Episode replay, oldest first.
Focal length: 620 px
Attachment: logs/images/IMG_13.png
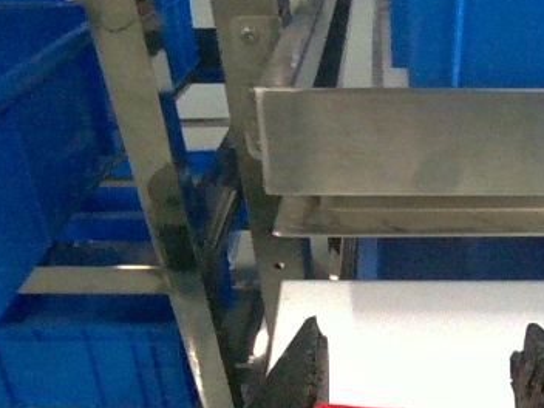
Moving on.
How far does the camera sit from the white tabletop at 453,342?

40.8cm.

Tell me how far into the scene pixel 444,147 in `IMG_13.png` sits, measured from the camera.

34.4cm.

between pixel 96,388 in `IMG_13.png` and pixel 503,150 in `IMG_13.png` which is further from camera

Pixel 96,388 in `IMG_13.png`.

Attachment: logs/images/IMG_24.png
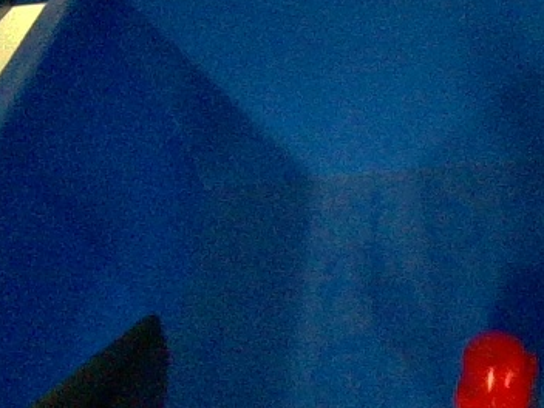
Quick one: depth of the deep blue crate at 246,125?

40.7cm.

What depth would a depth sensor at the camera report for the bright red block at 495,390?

25.9cm.

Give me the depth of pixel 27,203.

26.6cm.

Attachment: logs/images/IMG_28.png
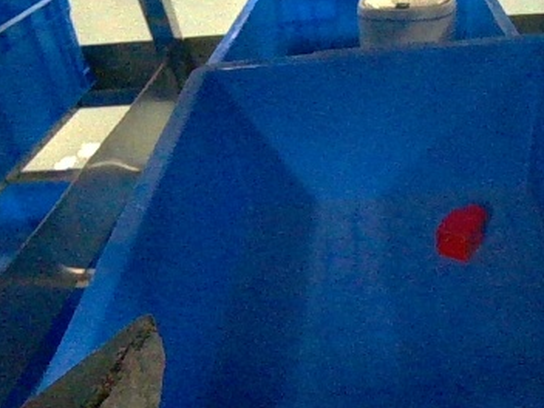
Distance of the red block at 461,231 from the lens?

56.6cm.

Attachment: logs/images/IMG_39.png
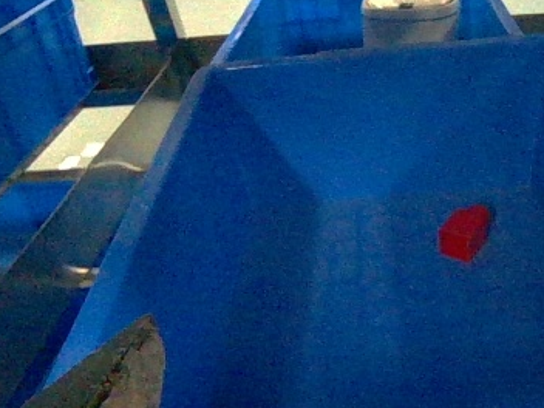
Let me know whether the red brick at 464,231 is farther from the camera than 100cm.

No.

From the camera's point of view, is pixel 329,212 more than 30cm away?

Yes.

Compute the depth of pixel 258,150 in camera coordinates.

65.5cm.

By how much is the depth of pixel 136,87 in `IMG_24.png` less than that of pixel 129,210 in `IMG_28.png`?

7.5cm.

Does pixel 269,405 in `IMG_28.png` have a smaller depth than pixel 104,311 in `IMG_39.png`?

No.

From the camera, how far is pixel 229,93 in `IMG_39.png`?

62.0cm.

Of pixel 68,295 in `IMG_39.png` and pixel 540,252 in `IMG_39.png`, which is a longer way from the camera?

Pixel 68,295 in `IMG_39.png`.

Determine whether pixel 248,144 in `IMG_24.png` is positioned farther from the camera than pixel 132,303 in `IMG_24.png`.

Yes.

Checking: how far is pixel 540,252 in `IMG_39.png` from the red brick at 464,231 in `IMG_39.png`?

7.9cm.

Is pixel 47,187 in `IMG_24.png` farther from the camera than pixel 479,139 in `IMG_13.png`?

No.

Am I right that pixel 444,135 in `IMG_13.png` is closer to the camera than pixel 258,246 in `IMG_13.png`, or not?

Yes.

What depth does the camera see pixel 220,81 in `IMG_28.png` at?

61.6cm.

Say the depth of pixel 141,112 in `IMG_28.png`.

92.1cm.

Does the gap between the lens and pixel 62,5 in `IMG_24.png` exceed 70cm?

No.

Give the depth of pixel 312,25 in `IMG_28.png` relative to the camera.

100.7cm.

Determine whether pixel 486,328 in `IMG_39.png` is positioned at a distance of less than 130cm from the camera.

Yes.

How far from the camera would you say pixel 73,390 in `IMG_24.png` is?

8.5cm.

